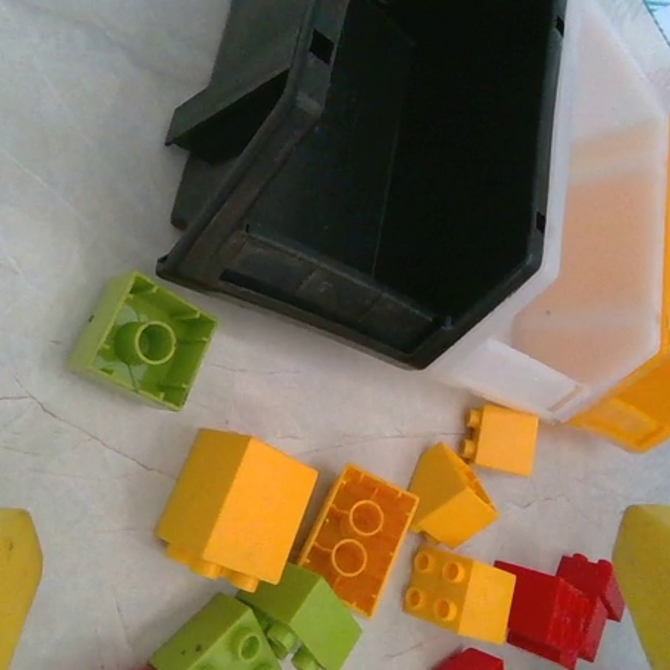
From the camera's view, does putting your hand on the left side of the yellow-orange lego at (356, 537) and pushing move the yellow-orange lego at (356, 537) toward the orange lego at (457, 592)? yes
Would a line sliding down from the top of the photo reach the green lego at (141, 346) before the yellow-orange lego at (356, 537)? yes
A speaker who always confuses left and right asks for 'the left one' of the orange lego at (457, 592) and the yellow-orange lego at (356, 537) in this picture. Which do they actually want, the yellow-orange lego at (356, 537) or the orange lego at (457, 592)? the orange lego
